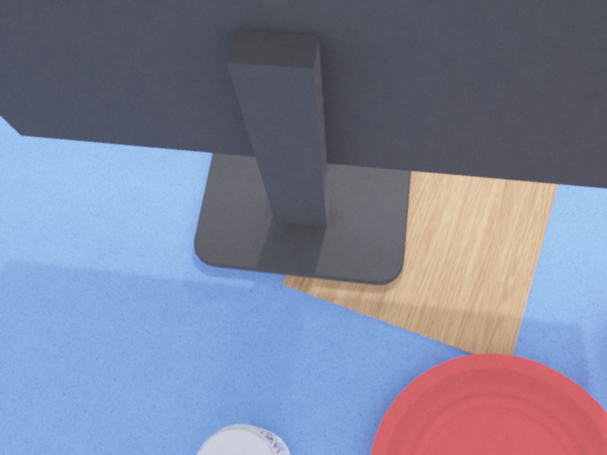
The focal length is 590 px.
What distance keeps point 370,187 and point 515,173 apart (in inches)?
6.44

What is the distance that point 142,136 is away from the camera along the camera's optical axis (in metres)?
0.537

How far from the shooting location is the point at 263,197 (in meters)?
0.630

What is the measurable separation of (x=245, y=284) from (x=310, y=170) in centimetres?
17.0

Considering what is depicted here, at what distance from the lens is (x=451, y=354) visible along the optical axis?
569mm

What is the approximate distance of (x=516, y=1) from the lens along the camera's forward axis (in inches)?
12.74

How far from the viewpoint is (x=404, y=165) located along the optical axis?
0.520m

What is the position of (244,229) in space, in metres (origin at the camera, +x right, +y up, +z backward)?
(-0.062, -0.002, -0.619)

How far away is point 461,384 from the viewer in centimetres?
54.6

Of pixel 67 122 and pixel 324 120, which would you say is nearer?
pixel 324 120

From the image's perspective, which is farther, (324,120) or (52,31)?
(324,120)

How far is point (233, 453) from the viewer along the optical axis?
1.480ft

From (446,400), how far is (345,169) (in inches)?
10.08

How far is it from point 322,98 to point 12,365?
1.374ft

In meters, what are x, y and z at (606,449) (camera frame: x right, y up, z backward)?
(0.266, -0.195, -0.516)

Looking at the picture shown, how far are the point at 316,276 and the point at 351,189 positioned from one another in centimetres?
10.2

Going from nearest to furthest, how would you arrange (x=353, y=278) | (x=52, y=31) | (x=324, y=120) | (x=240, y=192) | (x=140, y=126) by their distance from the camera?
(x=52, y=31) → (x=324, y=120) → (x=140, y=126) → (x=353, y=278) → (x=240, y=192)

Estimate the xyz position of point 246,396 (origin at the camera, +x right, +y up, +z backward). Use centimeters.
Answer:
(-5.5, -16.3, -56.8)

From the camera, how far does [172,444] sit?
55.6 cm

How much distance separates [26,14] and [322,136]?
0.225 m

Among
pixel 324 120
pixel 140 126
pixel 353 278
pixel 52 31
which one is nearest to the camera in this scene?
pixel 52 31

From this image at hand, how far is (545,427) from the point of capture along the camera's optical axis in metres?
0.534
